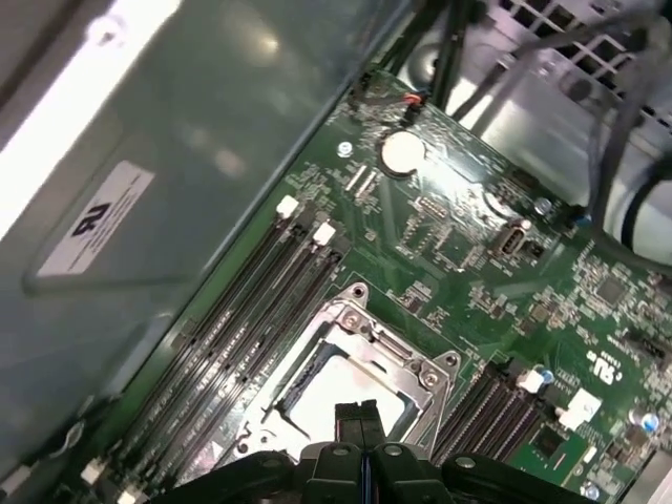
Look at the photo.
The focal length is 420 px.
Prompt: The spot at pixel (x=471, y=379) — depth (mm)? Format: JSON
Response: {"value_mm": 202}

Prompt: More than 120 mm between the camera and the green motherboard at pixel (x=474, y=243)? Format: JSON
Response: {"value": true}

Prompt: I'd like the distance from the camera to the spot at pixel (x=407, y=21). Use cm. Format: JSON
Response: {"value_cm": 21.9}

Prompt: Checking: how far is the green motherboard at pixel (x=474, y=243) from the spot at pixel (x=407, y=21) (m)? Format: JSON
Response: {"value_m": 0.122}

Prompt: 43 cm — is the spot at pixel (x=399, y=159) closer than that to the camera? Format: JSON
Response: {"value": true}

